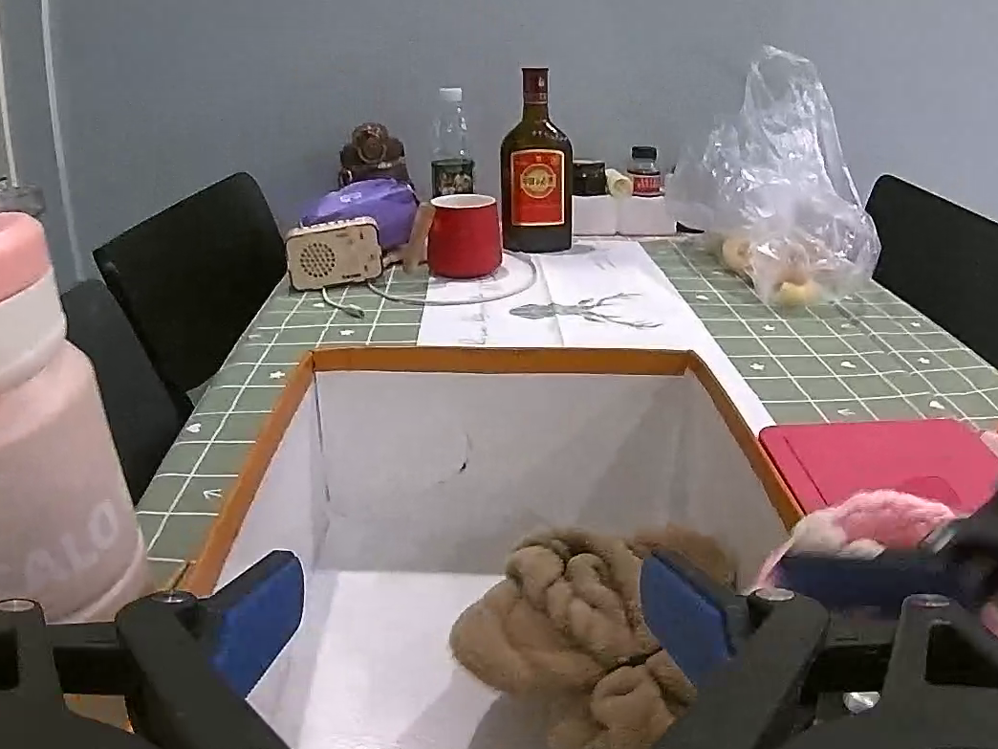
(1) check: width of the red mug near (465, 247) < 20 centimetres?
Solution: Yes
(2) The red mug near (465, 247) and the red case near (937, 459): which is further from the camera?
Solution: The red mug
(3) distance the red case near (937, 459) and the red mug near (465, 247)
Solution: 63.2 centimetres
